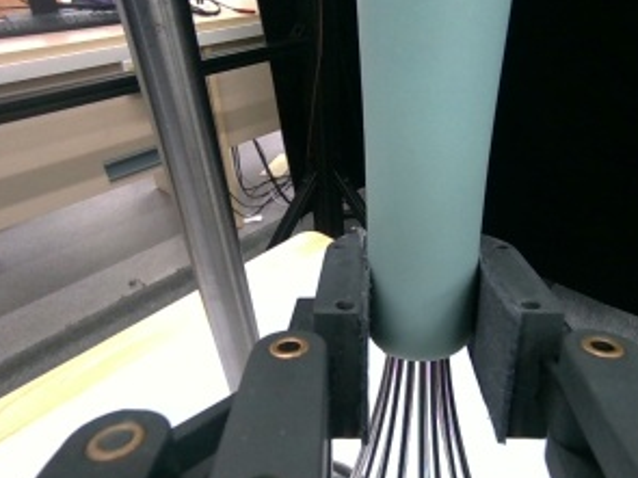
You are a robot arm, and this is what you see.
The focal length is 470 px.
Is pixel (221, 310) or is pixel (189, 468) the farther one from the camera?
That would be pixel (221, 310).
i need the depth for the handle at pixel (431, 158)
The handle at pixel (431, 158) sits about 79 mm away.
I'm trying to tell which is farther from the camera, pixel (158, 232) or pixel (461, 271).
Pixel (158, 232), it's more distant.
I wonder if pixel (156, 107) is further away from the camera than pixel (569, 282).
No.
Find the real distance, not the image one, between the handle at pixel (431, 158) and pixel (182, 273).
1664 mm or so.
Quick one: depth of pixel (182, 273)?
The camera is 1666 mm from pixel (182, 273).
